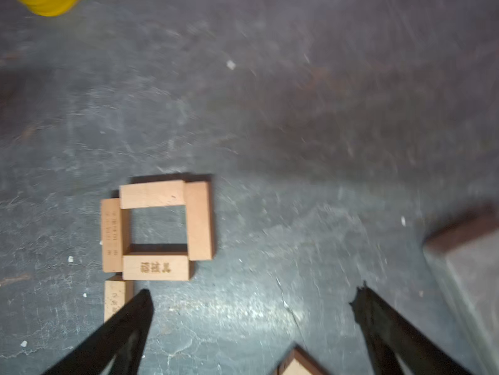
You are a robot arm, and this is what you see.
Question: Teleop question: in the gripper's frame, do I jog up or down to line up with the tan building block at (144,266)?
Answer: down

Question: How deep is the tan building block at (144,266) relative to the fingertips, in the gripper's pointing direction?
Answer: ~10.0 cm

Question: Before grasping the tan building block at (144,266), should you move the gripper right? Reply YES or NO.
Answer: NO

